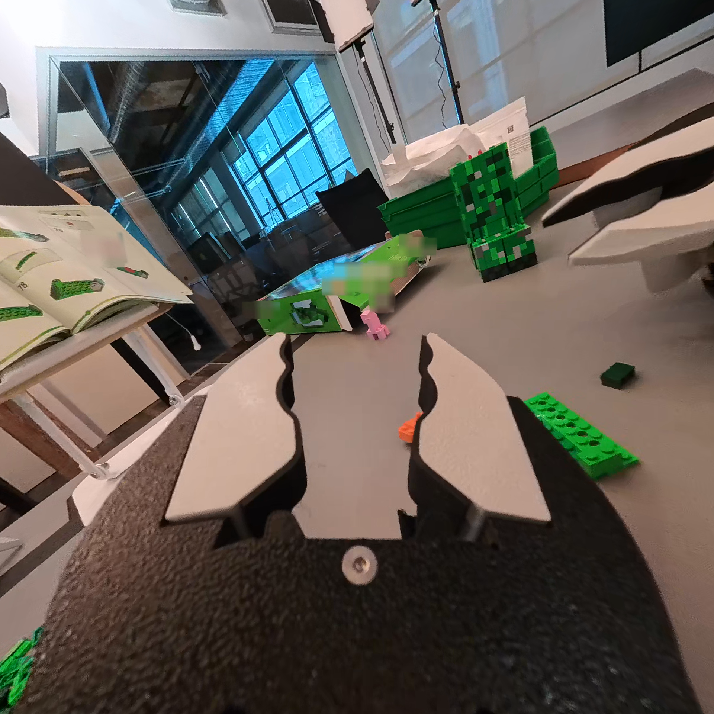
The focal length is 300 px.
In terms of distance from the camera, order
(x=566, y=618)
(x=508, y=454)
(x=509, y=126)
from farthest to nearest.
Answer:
1. (x=509, y=126)
2. (x=508, y=454)
3. (x=566, y=618)

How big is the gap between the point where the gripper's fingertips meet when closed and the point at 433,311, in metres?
0.283

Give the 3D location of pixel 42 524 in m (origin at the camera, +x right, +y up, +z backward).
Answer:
(-0.384, -0.204, -0.365)

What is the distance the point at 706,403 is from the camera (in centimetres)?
15.6

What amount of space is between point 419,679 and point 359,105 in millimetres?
4803

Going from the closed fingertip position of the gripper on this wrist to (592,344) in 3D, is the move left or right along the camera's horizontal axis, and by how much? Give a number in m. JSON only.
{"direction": "right", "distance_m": 0.178}

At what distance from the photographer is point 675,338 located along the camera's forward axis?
0.199 m

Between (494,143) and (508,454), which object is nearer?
(508,454)

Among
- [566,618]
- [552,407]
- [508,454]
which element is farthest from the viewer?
[552,407]

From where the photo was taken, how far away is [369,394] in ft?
0.977

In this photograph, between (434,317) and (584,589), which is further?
(434,317)

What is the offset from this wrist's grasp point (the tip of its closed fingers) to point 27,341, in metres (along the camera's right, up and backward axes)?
(-0.307, 0.005, -0.135)

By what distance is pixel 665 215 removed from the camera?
0.147 metres

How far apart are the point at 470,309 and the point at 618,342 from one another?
0.158m

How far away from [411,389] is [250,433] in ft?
0.698

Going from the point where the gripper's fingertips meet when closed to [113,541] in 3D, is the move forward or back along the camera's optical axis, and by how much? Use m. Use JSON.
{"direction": "back", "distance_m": 0.088}

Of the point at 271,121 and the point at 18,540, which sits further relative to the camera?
the point at 271,121

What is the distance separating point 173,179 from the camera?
4.523 metres

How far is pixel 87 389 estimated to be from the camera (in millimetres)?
2945

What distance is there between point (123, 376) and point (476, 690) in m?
3.975

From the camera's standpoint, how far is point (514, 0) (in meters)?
2.744

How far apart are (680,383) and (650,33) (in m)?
2.767

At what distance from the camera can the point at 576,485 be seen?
0.066 m

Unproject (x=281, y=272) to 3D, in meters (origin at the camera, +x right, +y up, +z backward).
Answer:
(-1.000, 1.118, -3.977)

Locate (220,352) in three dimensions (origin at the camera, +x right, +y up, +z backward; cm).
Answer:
(-172.4, 5.4, -377.9)

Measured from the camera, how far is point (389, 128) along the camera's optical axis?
1.665 m

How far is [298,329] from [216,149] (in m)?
5.383
